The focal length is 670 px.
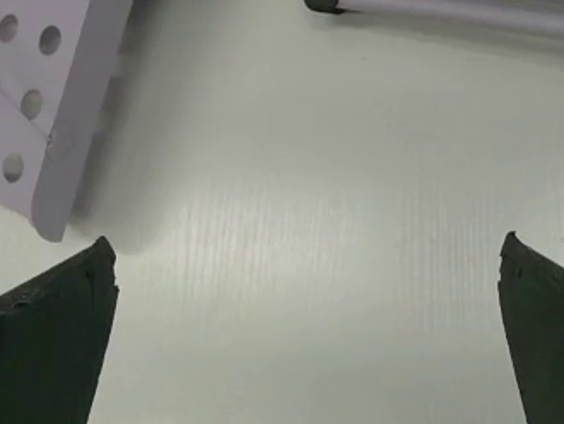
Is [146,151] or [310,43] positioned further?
[146,151]

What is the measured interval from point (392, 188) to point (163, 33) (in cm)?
19.7

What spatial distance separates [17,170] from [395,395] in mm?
272

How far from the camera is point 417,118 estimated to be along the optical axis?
39.2 cm

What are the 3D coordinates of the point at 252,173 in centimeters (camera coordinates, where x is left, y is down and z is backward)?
(1.8, -2.4, -42.4)

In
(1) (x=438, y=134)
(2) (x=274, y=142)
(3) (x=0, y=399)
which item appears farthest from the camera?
(2) (x=274, y=142)

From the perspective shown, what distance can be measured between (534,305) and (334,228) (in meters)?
0.28

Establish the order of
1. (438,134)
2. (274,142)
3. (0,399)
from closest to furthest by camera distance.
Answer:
(0,399) < (438,134) < (274,142)

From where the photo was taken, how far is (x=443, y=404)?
364 mm

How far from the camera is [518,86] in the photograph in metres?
0.37

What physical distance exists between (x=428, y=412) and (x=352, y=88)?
0.19 m

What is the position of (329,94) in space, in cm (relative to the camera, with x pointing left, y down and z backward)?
(-2.9, -7.3, -41.3)

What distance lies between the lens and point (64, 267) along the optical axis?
0.435ft

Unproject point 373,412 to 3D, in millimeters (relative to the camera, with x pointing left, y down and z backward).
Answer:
(-51, 111, -376)

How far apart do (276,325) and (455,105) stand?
0.550 feet

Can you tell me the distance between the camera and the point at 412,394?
370 mm

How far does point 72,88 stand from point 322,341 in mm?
207

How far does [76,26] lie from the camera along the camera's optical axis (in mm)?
407

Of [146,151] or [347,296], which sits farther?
[146,151]

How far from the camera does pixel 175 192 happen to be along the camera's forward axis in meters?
0.44

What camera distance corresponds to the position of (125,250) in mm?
447

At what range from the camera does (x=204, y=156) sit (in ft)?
1.43

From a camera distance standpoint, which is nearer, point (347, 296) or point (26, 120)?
point (347, 296)
